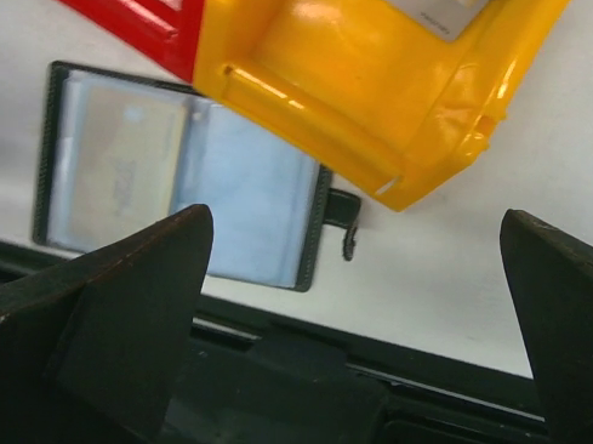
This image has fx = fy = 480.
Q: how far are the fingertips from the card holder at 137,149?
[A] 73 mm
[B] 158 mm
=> B
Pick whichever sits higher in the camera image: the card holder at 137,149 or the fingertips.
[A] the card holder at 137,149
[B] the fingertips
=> A
